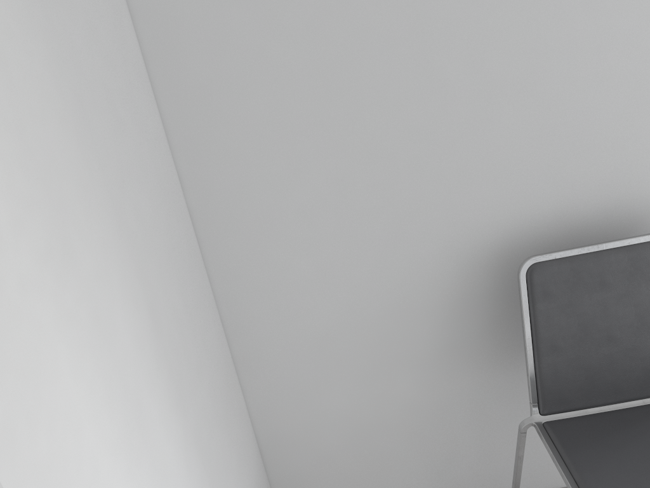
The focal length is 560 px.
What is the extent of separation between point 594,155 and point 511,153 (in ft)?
0.62

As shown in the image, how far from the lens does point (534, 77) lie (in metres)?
1.20

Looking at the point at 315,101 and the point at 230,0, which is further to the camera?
the point at 315,101

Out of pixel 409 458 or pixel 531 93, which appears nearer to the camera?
pixel 531 93

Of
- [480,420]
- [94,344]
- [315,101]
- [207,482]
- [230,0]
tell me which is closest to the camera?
[94,344]

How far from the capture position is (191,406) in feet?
3.42

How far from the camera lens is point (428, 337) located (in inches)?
56.1

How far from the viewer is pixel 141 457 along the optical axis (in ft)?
2.60

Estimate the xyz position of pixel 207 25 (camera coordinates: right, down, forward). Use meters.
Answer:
(-0.24, -0.44, 1.14)

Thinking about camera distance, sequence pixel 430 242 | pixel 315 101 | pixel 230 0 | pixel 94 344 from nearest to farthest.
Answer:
pixel 94 344
pixel 230 0
pixel 315 101
pixel 430 242

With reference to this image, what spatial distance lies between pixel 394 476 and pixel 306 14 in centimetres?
123

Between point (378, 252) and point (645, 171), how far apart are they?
634mm

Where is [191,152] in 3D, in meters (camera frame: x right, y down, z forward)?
(-0.29, -0.20, 1.23)

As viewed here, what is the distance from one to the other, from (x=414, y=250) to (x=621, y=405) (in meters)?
0.58

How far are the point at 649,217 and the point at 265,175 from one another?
35.6 inches

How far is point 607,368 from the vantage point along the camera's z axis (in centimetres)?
126

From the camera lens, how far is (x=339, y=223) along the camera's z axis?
1.30 metres

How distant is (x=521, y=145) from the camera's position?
1.25 metres

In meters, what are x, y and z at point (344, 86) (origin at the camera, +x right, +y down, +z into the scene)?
(0.04, -0.33, 1.19)

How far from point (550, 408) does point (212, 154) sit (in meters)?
0.95

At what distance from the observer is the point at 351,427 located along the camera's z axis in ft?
4.98

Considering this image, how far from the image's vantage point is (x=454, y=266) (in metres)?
1.35

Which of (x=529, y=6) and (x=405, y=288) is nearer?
(x=529, y=6)
